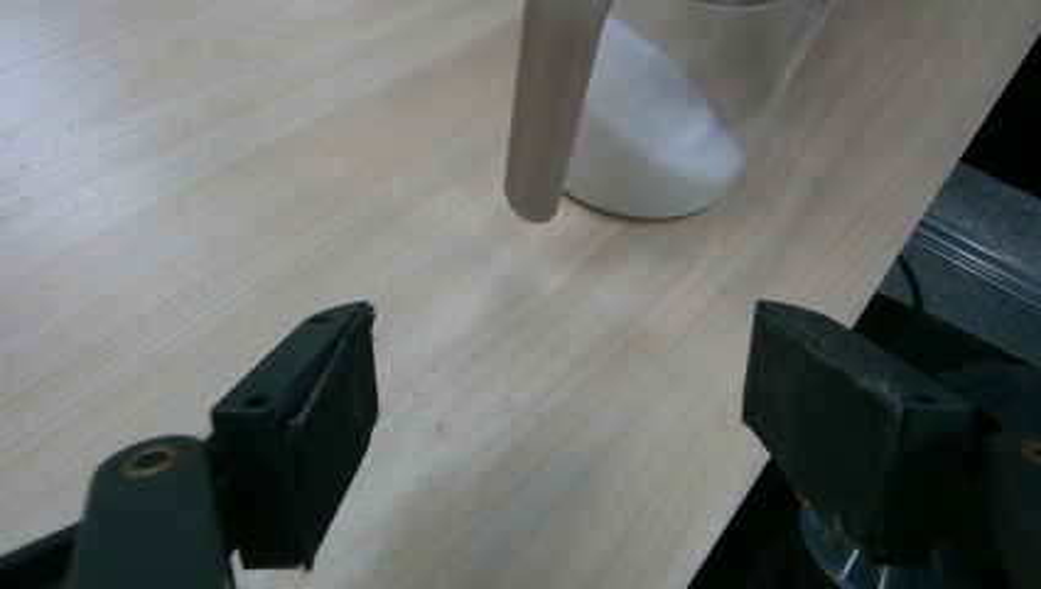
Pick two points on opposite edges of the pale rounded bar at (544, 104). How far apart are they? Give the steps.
Physical span ≈ 1.6 cm
Edges: (514, 96), (581, 114)
Span in pixels = √((581 - 514)² + (114 - 96)²) = 69 px
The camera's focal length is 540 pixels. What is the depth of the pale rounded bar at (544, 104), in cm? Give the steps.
Distance from the camera = focal length × physical span / span in pixels = 540 × 1.6 / 69 = 12.5 cm
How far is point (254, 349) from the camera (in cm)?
14.3
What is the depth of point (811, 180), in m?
0.20
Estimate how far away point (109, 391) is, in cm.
13.3
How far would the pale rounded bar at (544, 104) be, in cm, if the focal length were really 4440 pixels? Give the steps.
Distance from the camera = focal length × physical span / span in pixels = 4440 × 1.6 / 69 = 103.0 cm
